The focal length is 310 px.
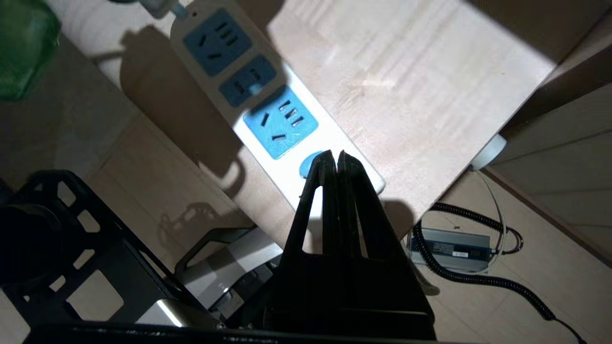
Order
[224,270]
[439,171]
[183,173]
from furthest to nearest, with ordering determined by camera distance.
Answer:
[183,173] → [224,270] → [439,171]

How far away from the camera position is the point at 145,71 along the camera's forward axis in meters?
0.243

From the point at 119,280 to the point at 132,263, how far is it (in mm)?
28

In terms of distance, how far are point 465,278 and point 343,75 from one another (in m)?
0.928

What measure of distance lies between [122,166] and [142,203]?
0.172 meters

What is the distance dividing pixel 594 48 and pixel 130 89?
31.6 cm

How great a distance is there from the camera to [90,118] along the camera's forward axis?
46.01 inches

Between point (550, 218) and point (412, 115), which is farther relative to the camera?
point (550, 218)

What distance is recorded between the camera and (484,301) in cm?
92.7

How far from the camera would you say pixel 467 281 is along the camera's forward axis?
0.929 m

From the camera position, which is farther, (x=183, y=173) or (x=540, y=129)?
(x=183, y=173)

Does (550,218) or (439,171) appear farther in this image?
(550,218)

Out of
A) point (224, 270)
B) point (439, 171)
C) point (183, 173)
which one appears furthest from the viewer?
point (183, 173)

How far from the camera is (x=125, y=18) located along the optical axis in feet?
0.834

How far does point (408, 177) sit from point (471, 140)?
48 millimetres

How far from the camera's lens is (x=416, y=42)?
0.219m

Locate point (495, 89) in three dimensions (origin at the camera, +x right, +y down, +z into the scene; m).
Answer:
(0.128, -0.055, 0.207)

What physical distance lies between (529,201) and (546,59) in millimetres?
818

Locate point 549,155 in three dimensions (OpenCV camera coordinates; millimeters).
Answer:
(463, -30, 581)

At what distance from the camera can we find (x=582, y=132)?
461 mm

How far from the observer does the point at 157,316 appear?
0.378m

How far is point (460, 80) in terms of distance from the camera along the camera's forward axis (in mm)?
211

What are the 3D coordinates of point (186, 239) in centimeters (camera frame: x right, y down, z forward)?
(-40.8, 23.4, 105.2)
